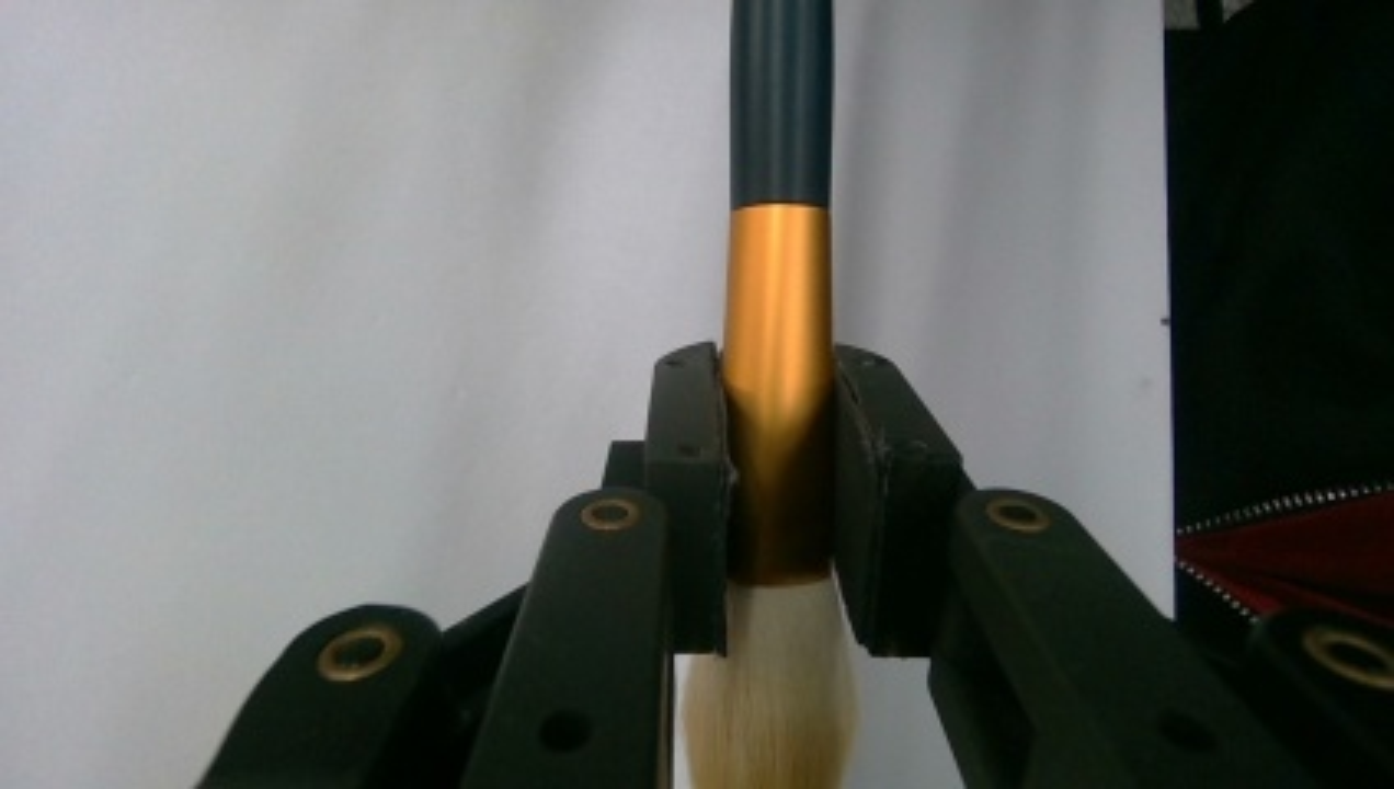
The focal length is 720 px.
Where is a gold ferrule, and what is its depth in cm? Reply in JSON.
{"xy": [777, 504], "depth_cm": 8.2}
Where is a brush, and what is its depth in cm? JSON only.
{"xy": [770, 695], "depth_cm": 7.8}
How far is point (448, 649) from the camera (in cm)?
6.6
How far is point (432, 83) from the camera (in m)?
0.205
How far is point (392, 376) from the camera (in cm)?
18.1
